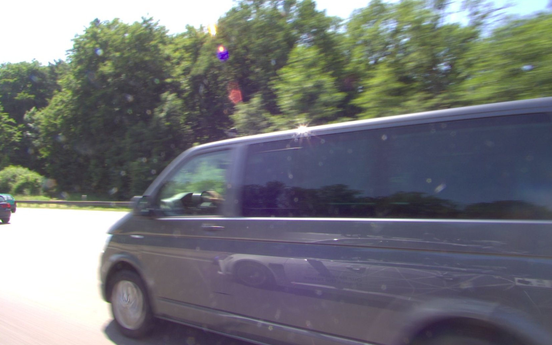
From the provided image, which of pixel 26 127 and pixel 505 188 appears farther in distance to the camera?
pixel 26 127

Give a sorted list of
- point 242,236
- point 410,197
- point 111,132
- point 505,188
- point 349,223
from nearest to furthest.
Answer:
point 505,188 → point 410,197 → point 349,223 → point 242,236 → point 111,132

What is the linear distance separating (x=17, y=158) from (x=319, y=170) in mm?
70511

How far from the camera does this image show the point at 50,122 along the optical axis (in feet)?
174

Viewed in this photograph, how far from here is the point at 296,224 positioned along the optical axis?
2.29m

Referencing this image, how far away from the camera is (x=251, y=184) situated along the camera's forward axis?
2.68m

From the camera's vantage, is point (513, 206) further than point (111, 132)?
No

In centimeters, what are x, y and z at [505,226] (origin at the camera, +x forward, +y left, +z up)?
(169, -116, -26)

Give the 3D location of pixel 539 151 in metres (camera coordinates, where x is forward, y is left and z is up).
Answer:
(1.68, -1.30, 0.10)

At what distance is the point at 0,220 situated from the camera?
53.3 ft

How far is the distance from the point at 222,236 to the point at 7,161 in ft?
221

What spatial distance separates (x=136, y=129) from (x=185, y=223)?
44060 mm

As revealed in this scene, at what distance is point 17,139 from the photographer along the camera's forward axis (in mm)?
55596

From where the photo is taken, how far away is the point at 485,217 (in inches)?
72.4

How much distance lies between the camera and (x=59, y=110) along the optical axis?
1857 inches

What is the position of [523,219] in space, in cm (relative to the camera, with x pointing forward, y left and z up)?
(171, -126, -23)

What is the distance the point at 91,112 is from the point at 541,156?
54.9 m

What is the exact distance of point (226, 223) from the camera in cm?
256

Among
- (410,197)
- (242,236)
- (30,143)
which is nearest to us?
(410,197)

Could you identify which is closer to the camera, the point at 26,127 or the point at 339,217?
the point at 339,217

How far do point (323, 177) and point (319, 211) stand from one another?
0.23m

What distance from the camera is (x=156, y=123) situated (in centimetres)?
4112

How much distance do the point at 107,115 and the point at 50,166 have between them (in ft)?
60.6
